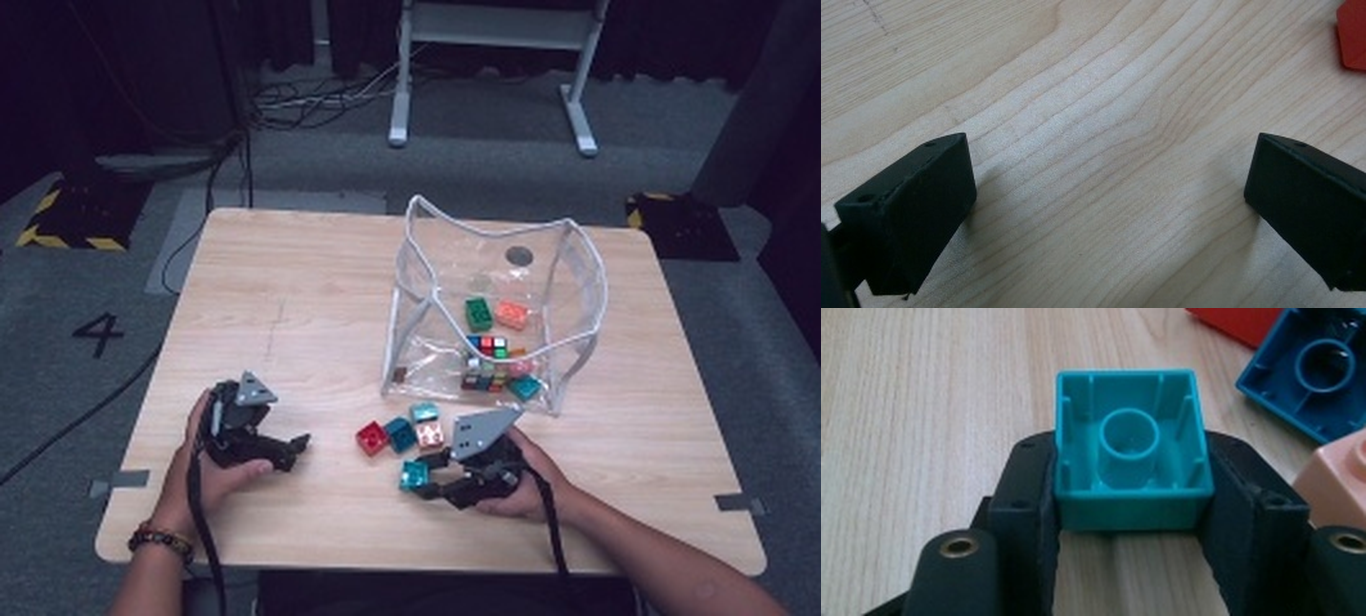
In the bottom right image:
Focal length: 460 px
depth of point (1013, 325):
15 cm.
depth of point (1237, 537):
7 cm.
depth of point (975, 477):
12 cm.
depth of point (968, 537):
7 cm.
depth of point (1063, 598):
11 cm.
